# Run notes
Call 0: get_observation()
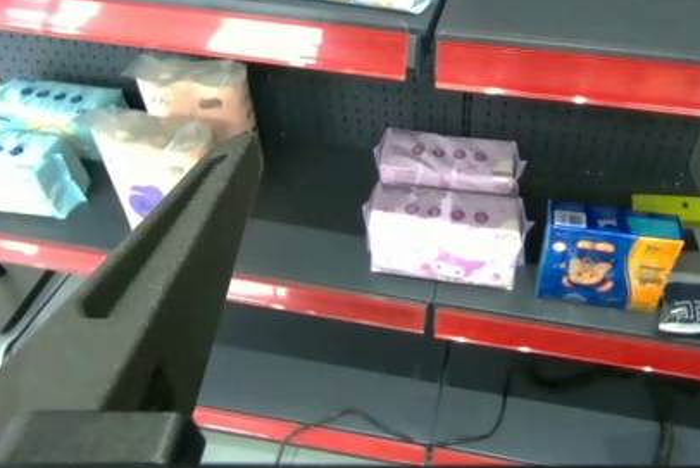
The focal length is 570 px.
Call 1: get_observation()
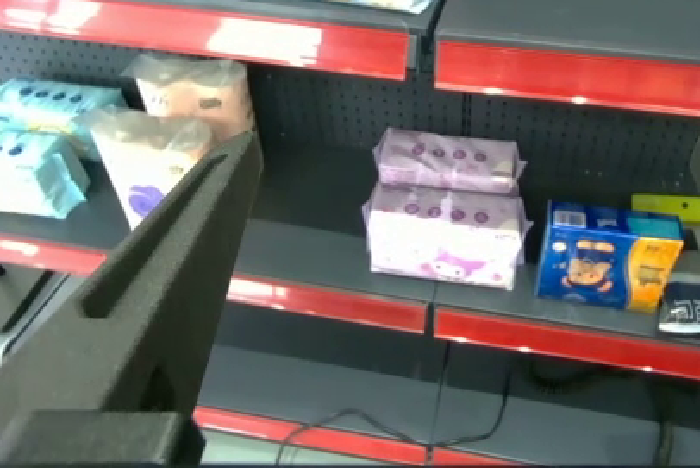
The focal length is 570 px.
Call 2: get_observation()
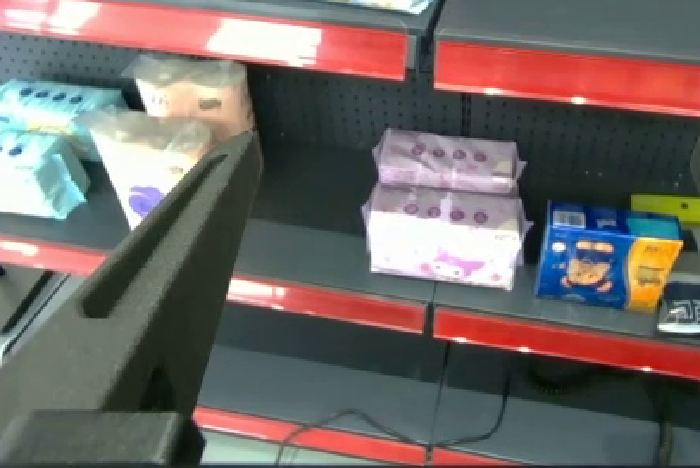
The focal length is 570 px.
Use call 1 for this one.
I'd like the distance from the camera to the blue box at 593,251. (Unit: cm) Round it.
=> I'd say 69 cm.
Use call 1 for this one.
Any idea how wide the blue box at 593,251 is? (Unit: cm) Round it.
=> Approximately 16 cm.
